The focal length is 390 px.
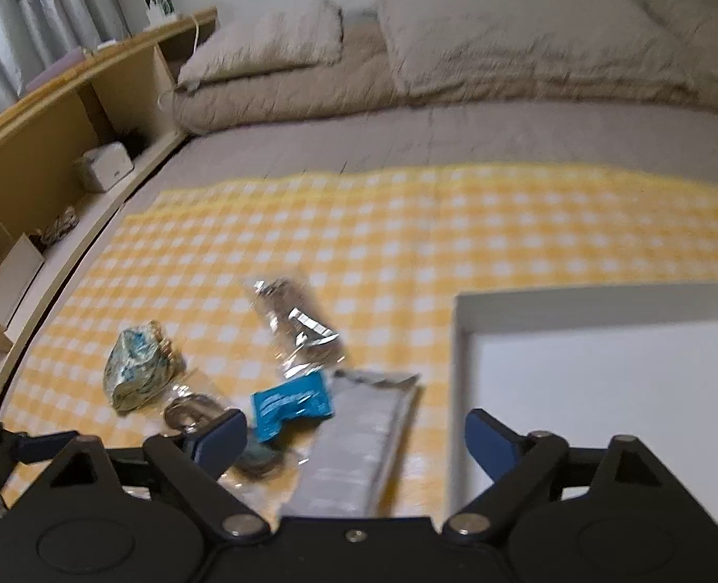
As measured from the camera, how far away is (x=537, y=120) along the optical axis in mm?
581

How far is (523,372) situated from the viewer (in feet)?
0.911

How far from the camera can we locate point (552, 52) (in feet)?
1.969

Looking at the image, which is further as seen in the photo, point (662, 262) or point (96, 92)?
point (96, 92)

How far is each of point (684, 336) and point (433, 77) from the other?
63.1 centimetres

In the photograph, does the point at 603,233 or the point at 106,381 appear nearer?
the point at 106,381

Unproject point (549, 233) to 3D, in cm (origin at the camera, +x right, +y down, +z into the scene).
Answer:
(20.6, -6.6, 38.2)

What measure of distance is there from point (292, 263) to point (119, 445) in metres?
0.275

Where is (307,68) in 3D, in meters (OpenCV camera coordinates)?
(-0.113, -0.493, 0.744)

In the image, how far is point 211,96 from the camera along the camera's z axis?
2.510ft

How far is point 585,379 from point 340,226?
32.7cm

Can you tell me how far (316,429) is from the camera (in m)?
0.289

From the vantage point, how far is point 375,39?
74.0 cm

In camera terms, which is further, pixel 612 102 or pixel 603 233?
pixel 612 102

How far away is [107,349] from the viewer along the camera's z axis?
0.388 m

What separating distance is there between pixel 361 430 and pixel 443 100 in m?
0.664

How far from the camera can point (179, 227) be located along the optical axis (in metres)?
0.543

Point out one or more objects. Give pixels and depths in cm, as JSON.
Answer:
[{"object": "white box", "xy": [611, 352], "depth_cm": 26.6}, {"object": "grey pouch", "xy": [362, 441], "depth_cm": 25.3}]
